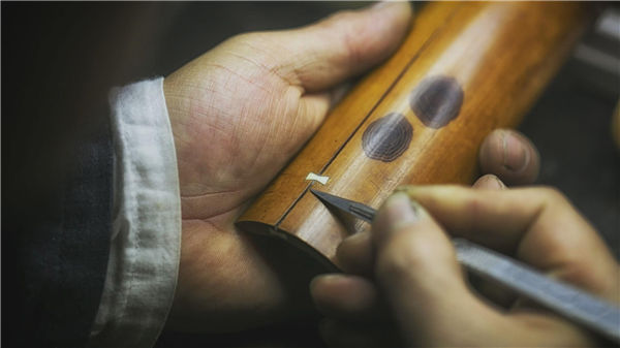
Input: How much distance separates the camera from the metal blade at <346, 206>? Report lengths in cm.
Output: Maybe 24.3cm.
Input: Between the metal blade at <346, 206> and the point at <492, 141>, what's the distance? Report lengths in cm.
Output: It comes to 7.6cm.
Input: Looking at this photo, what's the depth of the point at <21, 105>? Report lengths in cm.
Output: 16.0cm or so.
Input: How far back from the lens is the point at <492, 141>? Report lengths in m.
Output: The camera is 0.285m from the point at <492, 141>.
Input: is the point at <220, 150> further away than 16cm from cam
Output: yes
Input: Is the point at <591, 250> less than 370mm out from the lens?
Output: yes
